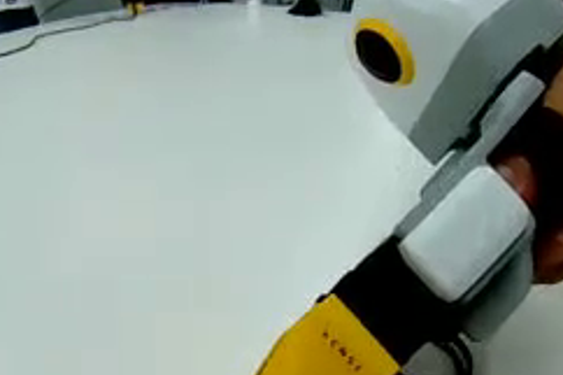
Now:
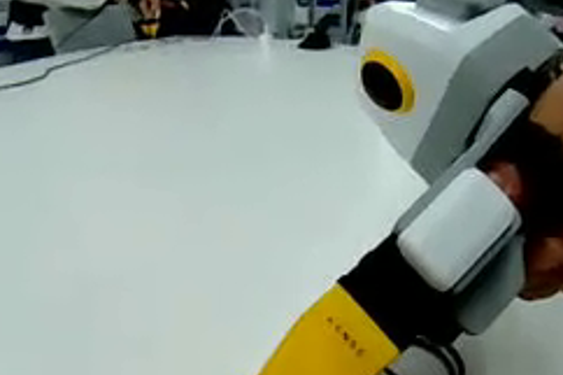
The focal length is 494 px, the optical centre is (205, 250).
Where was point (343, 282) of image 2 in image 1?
[339, 292]
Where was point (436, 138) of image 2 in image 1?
[438, 113]
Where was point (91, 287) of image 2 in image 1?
[68, 275]
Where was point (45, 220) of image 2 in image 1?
[21, 200]
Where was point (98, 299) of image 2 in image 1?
[75, 288]
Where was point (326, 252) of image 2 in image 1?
[322, 233]
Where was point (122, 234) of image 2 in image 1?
[102, 214]
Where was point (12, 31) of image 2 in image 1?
out of view
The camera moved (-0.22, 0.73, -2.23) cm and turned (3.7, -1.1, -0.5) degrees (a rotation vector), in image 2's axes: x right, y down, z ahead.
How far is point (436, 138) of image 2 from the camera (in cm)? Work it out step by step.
In image 1: (438, 113)
Lens distortion: too large to triangulate
Estimated depth ~ 17.5 cm
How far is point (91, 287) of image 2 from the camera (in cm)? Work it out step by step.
In image 1: (68, 275)
Lens distortion: small
Without the rotation = (68, 275) rotated by (-3.7, 1.1, 0.5) degrees = (77, 306)
Parallax in y = 306 - 287 = 19 px
Pixels from centre = 306 - 250 = 56 px
Depth = (focal length * move down - pixels from centre * move ahead) / parallax = (494 * 0.73 - 56 * (-2.23)) / 19 = (360.62 - (-124.88)) / 19 = 485.5 / 19 = 25.6 cm
